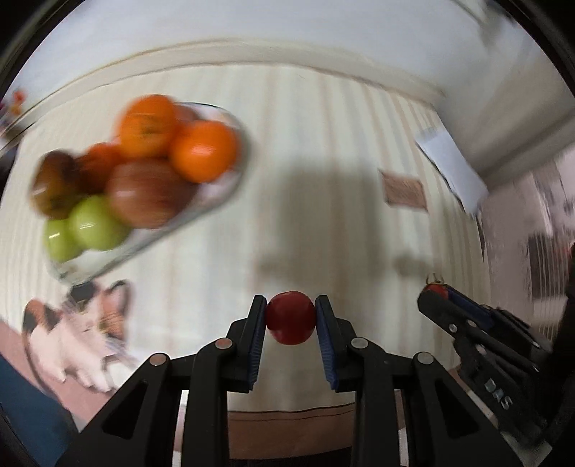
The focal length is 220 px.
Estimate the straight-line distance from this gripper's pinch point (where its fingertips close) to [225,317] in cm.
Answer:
9.4

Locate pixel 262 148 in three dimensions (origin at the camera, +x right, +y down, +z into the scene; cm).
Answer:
(-3.0, -11.0, 23.9)

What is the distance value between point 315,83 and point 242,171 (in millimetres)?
205

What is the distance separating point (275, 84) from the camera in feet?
0.882

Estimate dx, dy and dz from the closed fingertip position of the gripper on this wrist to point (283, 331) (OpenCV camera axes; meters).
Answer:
(-0.003, 0.014, -0.015)

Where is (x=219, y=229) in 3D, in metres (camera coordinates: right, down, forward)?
(-0.069, -0.015, 0.212)

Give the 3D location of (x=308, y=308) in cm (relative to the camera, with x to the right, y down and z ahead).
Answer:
(1.1, 3.6, 12.0)

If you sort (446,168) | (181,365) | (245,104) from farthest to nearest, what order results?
1. (446,168)
2. (245,104)
3. (181,365)

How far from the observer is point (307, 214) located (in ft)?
0.754

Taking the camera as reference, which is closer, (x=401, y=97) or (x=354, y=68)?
(x=354, y=68)

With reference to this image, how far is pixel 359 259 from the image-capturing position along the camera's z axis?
229mm

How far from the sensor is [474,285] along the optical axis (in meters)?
0.251

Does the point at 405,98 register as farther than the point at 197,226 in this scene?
Yes

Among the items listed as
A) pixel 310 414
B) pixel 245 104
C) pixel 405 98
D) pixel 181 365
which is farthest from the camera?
pixel 405 98

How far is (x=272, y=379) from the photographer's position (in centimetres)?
18.7

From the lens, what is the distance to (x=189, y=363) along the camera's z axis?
2.78 inches

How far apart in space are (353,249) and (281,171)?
116mm

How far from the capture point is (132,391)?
47 millimetres

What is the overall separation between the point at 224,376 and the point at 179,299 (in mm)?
151

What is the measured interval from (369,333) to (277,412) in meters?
0.129

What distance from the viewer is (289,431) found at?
173mm

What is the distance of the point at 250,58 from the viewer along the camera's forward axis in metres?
0.251

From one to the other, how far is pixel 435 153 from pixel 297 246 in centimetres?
27.6

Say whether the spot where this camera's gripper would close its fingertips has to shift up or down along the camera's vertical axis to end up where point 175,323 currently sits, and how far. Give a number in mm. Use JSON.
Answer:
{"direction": "down", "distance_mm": 43}

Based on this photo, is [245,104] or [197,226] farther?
[245,104]

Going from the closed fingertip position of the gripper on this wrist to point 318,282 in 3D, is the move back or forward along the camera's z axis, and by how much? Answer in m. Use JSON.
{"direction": "forward", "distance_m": 0.086}

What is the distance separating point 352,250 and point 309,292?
0.065 meters
